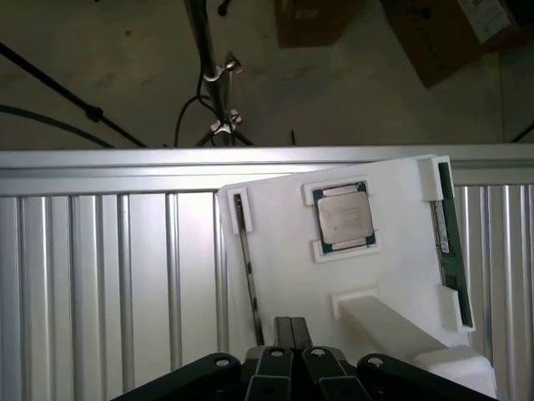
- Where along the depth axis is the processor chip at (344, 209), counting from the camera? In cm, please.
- 26.5 cm.
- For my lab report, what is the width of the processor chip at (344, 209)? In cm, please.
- 4.3 cm.
